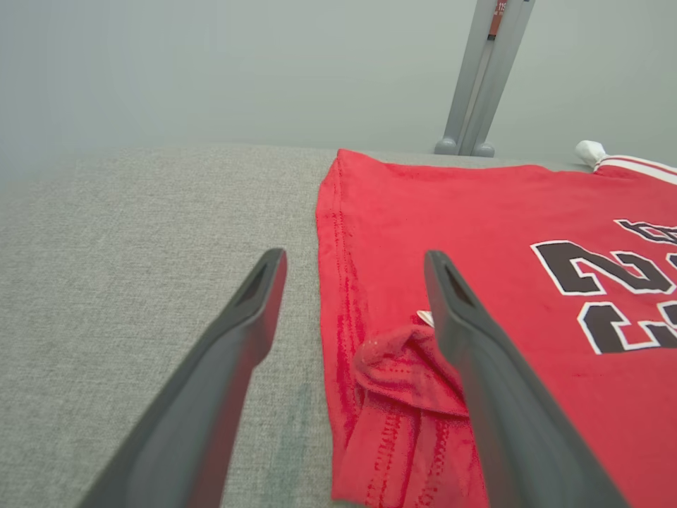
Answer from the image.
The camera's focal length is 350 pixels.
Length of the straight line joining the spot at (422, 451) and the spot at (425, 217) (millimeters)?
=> roughly 156 millimetres
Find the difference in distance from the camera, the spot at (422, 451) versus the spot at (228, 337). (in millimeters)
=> It's 51 millimetres farther away.
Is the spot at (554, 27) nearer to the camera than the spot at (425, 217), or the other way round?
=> The nearer one is the spot at (425, 217).
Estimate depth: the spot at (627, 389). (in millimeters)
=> Close to 154 millimetres.
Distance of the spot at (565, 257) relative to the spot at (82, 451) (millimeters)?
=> They're about 274 millimetres apart.
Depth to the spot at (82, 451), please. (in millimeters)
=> I'd estimate 138 millimetres.
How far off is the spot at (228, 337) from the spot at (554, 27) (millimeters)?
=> Best guess: 643 millimetres.
